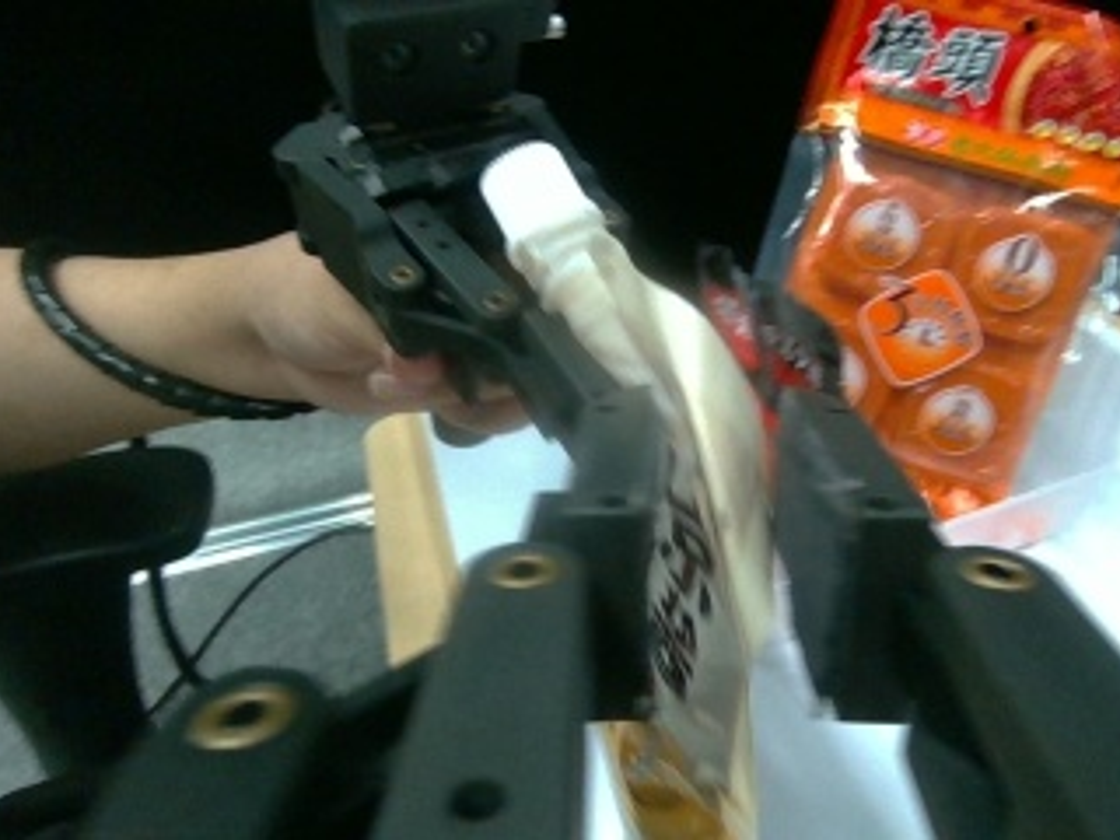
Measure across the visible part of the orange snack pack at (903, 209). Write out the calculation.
Real size: about 16.8 cm
Edge pixels: (792, 156), (1092, 300)
Apparent size = sqrt((1092 - 792)^2 + (300 - 156)^2) = 333 px
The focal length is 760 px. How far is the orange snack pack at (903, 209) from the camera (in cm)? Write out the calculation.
Depth = focal length * real size / apparent size = 760 * 16.8 / 333 = 38.3 cm
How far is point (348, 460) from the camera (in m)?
1.56
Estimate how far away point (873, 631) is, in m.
0.08
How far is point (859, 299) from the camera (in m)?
0.40
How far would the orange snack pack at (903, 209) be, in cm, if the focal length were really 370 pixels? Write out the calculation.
Depth = focal length * real size / apparent size = 370 * 16.8 / 333 = 18.7 cm
